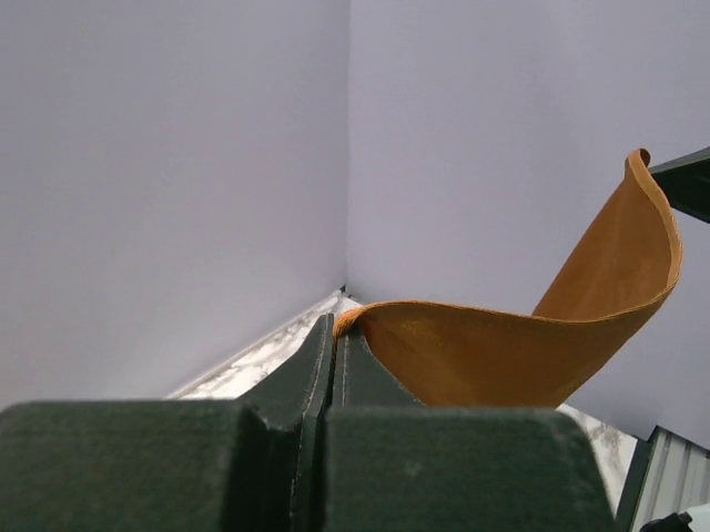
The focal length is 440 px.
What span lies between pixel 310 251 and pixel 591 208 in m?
0.587

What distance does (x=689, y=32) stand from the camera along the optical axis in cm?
55.7

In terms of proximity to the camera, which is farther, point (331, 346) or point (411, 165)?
point (411, 165)

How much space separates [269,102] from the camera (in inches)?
30.77

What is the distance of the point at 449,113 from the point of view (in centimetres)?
80.6

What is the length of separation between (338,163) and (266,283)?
12.38 inches

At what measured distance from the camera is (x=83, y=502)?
29mm

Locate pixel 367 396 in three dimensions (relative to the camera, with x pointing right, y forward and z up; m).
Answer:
(0.002, 0.081, -0.023)

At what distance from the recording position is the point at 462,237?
0.891 m

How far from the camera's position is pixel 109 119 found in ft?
1.935

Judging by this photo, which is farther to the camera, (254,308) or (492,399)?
(254,308)

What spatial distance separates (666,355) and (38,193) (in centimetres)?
97.6

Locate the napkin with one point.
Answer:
(499,355)

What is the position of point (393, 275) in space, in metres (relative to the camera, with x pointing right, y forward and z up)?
(0.086, 1.057, -0.010)

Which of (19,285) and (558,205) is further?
(558,205)

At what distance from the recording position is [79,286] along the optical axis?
2.088 feet

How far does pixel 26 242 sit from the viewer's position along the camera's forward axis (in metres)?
0.565

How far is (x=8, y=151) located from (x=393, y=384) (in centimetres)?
63.0
